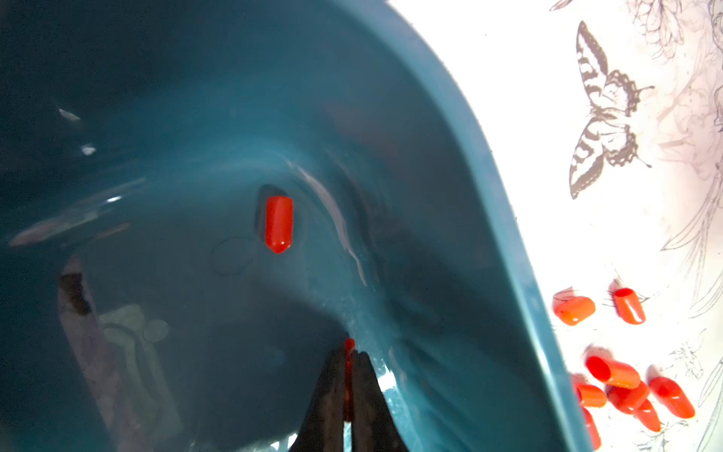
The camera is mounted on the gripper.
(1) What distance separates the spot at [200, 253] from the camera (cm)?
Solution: 8.9 centimetres
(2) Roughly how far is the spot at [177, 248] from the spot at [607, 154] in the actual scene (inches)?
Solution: 8.5 inches
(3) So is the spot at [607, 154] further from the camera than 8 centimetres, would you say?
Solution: yes
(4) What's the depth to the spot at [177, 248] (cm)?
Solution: 8.7 centimetres
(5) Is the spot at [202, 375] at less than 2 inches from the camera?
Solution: no
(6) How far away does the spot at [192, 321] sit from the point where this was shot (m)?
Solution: 0.088 metres
